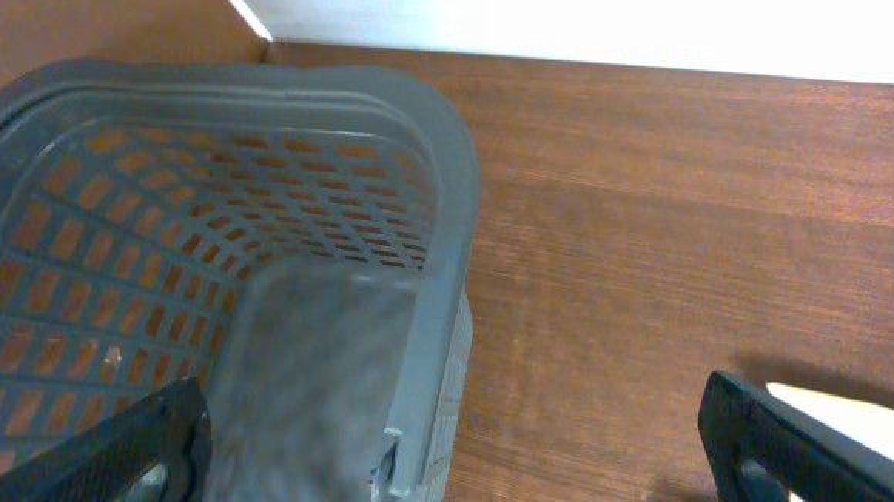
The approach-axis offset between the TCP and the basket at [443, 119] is 15.6 cm.
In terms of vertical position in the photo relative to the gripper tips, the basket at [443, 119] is further up.
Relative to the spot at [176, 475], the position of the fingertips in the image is higher.
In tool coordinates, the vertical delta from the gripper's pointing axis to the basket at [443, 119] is 1.5 cm up.
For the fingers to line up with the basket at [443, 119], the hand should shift 0.7 cm left.
